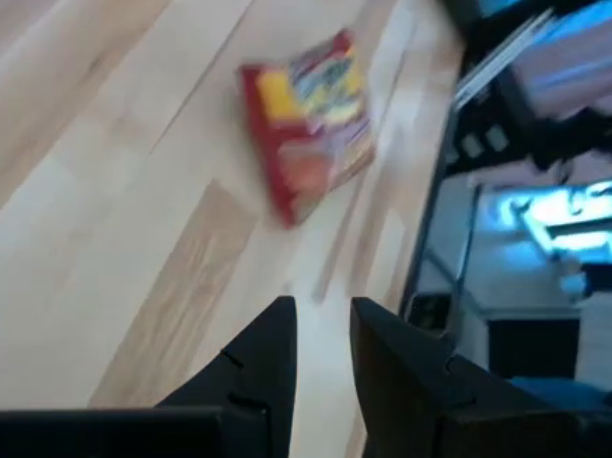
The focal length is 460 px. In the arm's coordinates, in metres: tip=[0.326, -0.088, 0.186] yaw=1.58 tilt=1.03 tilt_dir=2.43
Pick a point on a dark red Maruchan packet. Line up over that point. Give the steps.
Dark red Maruchan packet: at (303, 93)
Where the gripper would land: (41, 363)
Offset right in the picture ≈ 0.118 m
Offset up in the picture ≈ 0.188 m
Picture right, in the arm's axes = (cos(yaw), sin(yaw)) = (cos(1.58), sin(1.58)) = (-0.009, 1.000)
Picture up, in the arm's axes = (-sin(yaw), cos(yaw)) = (-1.000, -0.009)
Move = offset right × picture right + offset up × picture up = 0.118 × (-0.009, 1.000) + 0.188 × (-1.000, -0.009) = (-0.189, 0.116) m
New position = tip + move = (0.326, -0.088) + (-0.189, 0.116) = (0.137, 0.028) m
Distance to move = √((-0.189)² + 0.116²) = 0.222 m
Lined up before the move (within 0.02 m)? 0.222 ≥ 0.02, so no
